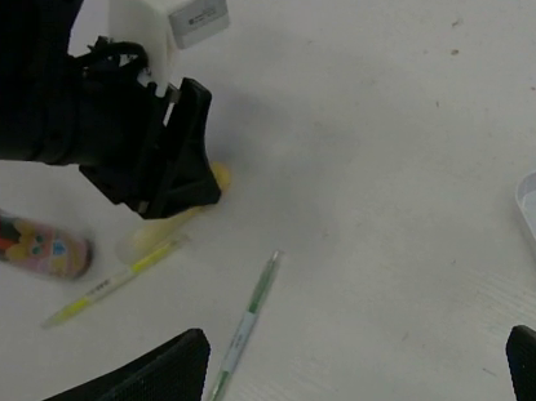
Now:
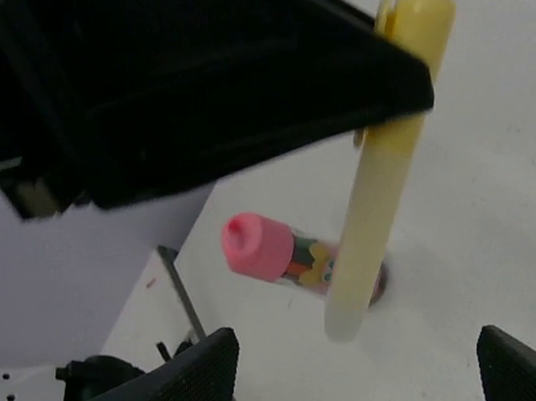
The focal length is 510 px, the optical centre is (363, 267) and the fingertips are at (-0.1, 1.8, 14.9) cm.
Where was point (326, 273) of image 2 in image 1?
[33, 247]
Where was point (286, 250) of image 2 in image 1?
out of view
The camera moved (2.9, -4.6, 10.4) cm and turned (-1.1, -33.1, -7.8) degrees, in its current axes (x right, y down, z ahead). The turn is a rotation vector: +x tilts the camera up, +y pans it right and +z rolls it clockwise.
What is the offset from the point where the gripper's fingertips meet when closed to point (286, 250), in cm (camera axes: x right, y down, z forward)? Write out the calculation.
In image 1: out of view, so can't triangulate
Depth by eye ≈ 33.3 cm
Right of the camera = (x − centre x) × depth / focal length = (286 − 363) × 33.3 / 510 = -5.0 cm
Down from the camera = (y − centre y) × depth / focal length = (250 − 267) × 33.3 / 510 = -1.1 cm
From the fingertips = (right, down, depth) − fingertips = (-5.0, -1.1, 33.3) − (-0.1, 1.8, 14.9) = (-4.9, -2.9, 18.4) cm
Between the fingers? no
